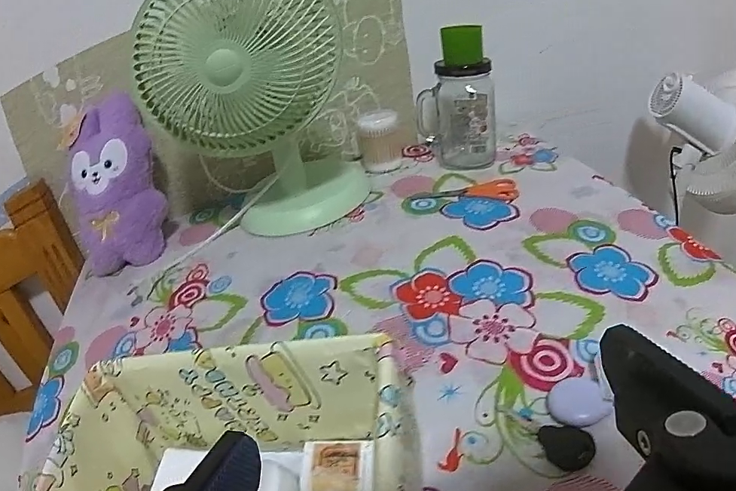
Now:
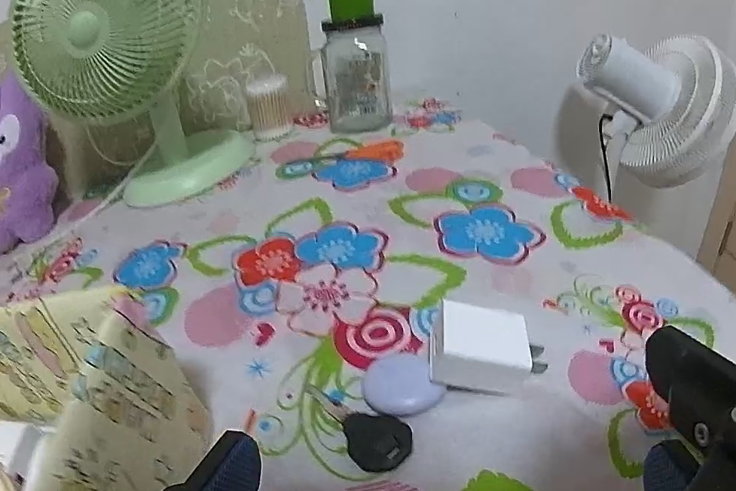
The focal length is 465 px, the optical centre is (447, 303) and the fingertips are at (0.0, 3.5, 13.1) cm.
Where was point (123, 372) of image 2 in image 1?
[404, 409]
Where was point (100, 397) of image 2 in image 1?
[401, 432]
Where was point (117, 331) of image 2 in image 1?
[395, 374]
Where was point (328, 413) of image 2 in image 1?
[522, 427]
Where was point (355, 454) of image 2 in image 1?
[553, 458]
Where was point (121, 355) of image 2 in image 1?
[402, 395]
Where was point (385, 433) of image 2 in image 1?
[573, 440]
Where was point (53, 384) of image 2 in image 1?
[272, 417]
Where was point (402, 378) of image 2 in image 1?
[579, 397]
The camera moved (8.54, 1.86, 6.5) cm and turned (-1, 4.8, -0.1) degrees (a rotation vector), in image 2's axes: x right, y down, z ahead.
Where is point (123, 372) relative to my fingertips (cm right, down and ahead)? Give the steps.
Same point in image 1: (404, 409)
Lens distortion: too large to triangulate
Depth ≈ 14.4 cm
Right of the camera ≈ -12.4 cm
Down from the camera ≈ 2.7 cm
From the fingertips = (right, down, depth) - fingertips = (-12.4, 2.7, 14.4) - (0.0, 3.5, 13.1) = (-12.4, -0.8, 1.3) cm
Between the fingers? no
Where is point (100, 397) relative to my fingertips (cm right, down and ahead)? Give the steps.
Same point in image 1: (401, 432)
Lens distortion: too large to triangulate
Depth ≈ 12.7 cm
Right of the camera ≈ -12.2 cm
Down from the camera ≈ 3.3 cm
From the fingertips = (right, down, depth) - fingertips = (-12.2, 3.3, 12.7) - (0.0, 3.5, 13.1) = (-12.2, -0.2, -0.4) cm
Between the fingers? no
